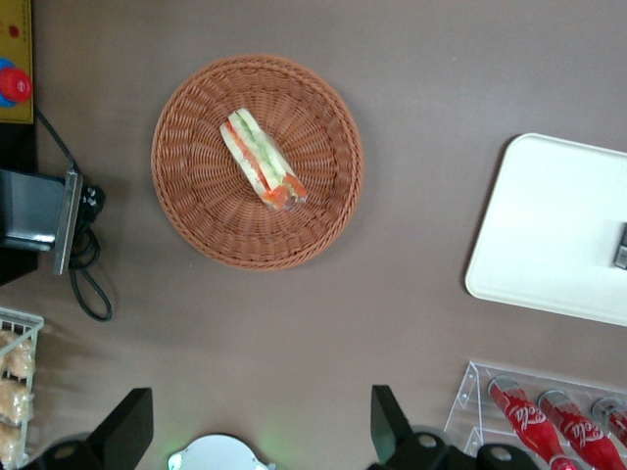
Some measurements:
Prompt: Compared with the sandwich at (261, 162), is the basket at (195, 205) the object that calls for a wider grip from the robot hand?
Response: yes

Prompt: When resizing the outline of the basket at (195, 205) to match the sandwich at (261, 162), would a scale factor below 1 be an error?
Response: no

